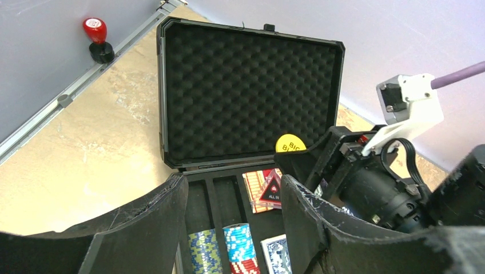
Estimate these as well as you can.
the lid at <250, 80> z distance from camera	412 millimetres
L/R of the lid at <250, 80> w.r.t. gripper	right
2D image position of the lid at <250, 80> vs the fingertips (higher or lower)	higher
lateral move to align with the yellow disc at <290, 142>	right: 71 millimetres
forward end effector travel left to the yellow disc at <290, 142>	152 millimetres
